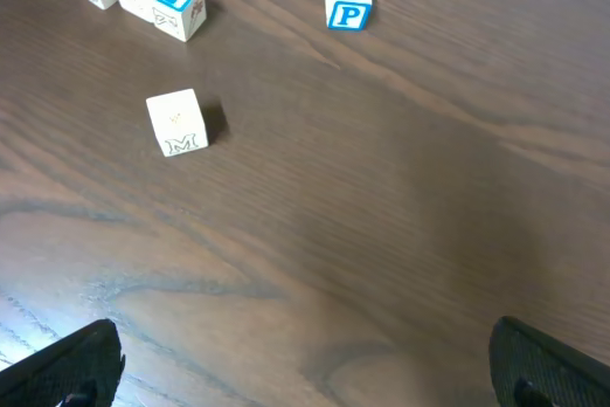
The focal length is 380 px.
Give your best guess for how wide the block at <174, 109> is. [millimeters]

Approx. 30 millimetres

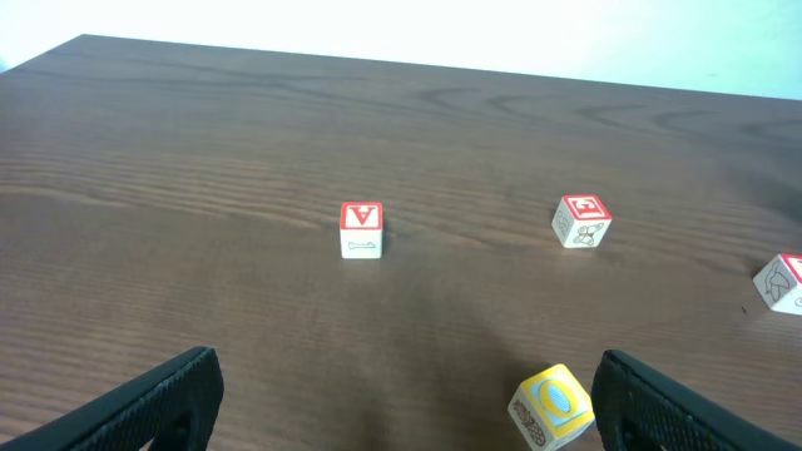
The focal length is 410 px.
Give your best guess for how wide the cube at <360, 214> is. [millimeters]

Approx. 29 millimetres

